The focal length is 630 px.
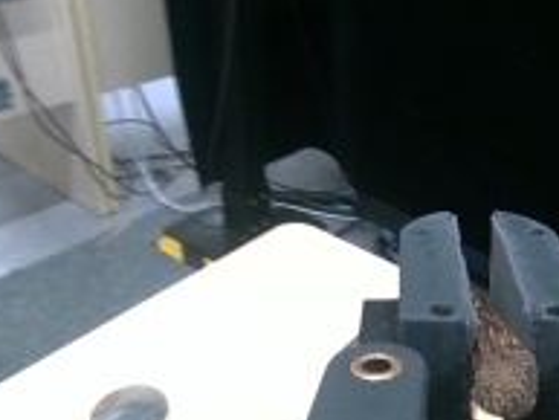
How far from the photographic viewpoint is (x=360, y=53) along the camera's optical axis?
1.437 m

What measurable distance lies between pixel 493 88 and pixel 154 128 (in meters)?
1.101

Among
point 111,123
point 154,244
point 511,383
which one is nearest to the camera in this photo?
point 511,383

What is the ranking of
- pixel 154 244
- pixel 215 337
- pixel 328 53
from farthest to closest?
pixel 154 244, pixel 328 53, pixel 215 337

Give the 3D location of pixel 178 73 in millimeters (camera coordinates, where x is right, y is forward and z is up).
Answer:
(-212, 1464, 297)

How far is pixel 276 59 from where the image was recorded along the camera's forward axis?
1.496 metres

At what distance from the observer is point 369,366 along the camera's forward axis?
0.070 metres

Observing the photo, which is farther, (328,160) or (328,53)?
(328,160)

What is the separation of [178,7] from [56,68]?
13.17 inches

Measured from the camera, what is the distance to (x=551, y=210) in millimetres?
1189

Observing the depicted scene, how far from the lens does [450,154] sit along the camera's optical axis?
1337 mm

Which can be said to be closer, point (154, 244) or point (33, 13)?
point (33, 13)

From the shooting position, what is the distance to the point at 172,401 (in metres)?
0.436

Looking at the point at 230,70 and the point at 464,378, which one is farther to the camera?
the point at 230,70

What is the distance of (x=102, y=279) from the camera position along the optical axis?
1.548 meters

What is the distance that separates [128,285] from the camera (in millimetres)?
1524

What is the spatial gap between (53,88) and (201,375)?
124.3cm

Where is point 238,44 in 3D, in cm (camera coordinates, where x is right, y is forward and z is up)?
(-7.9, 141.9, 35.6)

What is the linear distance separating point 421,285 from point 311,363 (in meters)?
0.390

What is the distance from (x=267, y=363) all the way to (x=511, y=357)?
398mm

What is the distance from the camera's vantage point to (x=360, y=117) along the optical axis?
1512 mm

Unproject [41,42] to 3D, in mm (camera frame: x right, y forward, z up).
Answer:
(-495, 1491, 359)

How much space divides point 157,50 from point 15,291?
0.665 metres
